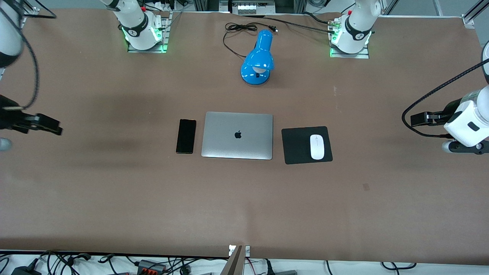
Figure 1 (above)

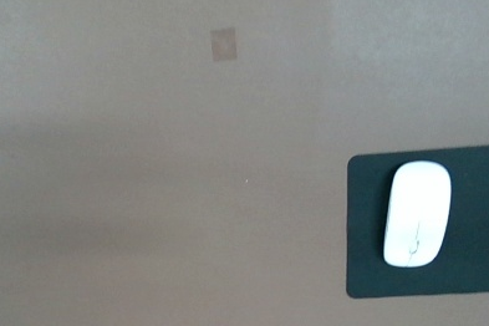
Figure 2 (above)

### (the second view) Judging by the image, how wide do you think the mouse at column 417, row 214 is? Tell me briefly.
The mouse at column 417, row 214 is roughly 2.4 in across.

